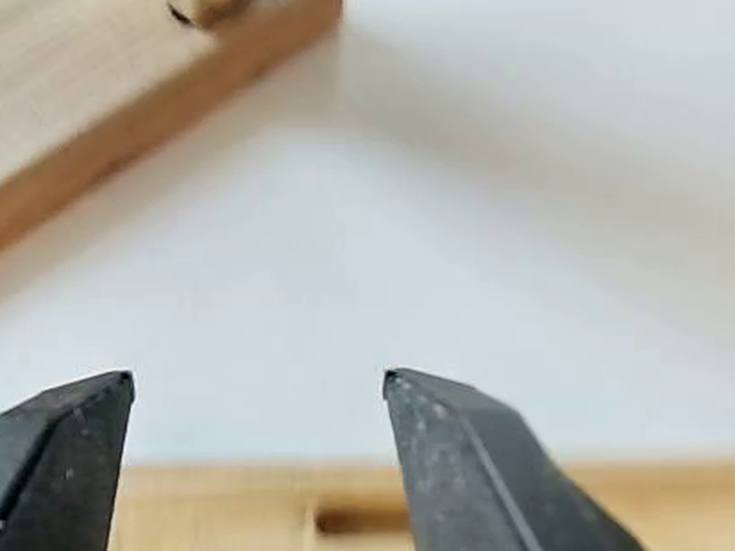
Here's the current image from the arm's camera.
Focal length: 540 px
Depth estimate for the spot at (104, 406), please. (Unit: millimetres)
81 mm
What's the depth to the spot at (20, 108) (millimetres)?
174 mm
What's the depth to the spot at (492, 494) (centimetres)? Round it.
6 cm
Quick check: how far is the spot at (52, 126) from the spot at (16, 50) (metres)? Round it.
0.04 m
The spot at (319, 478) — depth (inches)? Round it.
5 in
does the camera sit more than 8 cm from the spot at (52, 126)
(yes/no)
yes
